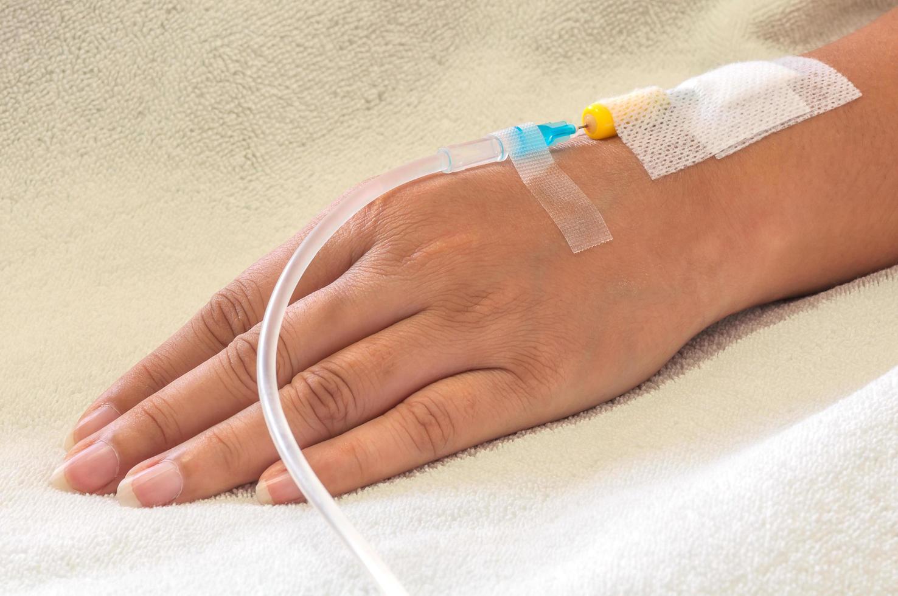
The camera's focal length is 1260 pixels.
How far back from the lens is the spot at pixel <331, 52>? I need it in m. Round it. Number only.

0.39

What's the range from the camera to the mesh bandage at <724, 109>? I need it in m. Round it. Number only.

0.33

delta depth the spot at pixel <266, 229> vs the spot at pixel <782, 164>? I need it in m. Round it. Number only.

0.05

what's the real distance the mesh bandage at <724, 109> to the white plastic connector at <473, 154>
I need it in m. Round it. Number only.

0.07

